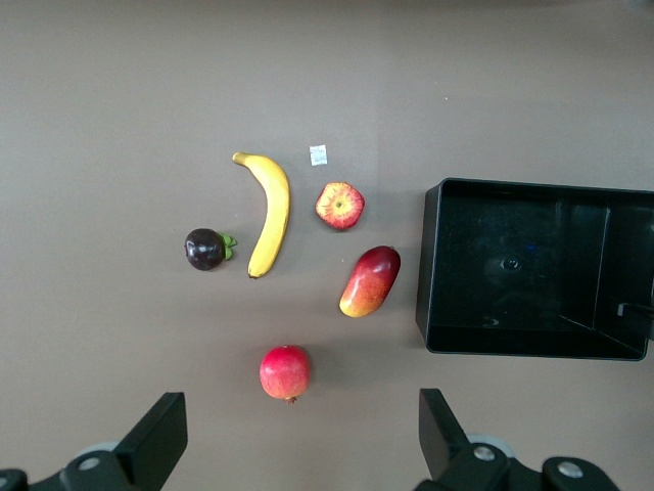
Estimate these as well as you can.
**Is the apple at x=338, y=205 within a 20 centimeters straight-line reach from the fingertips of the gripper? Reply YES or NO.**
NO

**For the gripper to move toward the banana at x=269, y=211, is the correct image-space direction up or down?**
Up

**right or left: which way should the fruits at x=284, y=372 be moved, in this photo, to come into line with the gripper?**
Right

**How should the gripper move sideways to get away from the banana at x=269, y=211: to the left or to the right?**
Right

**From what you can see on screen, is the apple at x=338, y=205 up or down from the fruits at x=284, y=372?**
Up

